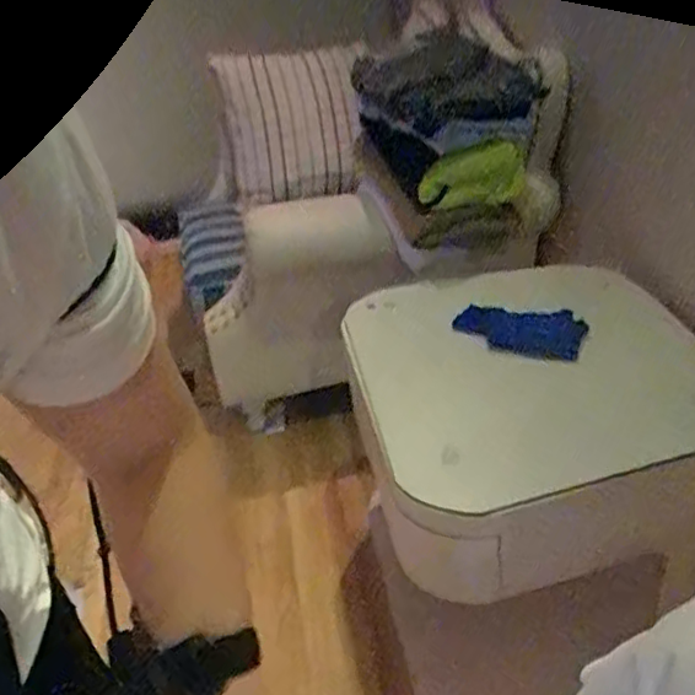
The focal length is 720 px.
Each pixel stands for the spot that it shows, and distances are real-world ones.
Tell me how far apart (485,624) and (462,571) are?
0.286 m

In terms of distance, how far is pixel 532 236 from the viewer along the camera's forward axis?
1.346m

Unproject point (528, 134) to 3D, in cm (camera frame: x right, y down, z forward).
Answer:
(29.5, -34.6, 117.6)

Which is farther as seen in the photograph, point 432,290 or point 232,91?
point 232,91

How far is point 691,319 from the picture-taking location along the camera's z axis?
96.4 cm

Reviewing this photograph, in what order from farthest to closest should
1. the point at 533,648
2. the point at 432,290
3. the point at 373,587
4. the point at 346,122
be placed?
the point at 346,122 > the point at 373,587 > the point at 432,290 > the point at 533,648

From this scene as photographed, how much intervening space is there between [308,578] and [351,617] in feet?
0.498

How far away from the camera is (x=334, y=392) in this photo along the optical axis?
163.4cm

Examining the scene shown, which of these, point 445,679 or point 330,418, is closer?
point 445,679

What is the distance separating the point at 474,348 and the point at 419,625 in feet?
1.904

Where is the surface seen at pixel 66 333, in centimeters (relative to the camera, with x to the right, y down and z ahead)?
(-12.4, -0.6, 32.0)

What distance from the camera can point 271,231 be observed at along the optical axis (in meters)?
1.766

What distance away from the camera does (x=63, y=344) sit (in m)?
0.321

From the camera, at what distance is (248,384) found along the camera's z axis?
70.45 inches

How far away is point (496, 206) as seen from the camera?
1.150m

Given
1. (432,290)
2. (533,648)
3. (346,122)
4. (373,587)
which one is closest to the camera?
(533,648)

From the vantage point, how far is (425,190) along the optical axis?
3.931 feet

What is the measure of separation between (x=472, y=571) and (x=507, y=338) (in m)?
0.360

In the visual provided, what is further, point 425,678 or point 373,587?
point 373,587

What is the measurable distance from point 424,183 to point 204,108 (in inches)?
34.64

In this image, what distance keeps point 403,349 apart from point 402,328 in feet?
0.121

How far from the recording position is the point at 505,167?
1.079 metres

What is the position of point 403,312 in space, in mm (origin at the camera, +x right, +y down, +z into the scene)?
(97, -61, 1259)
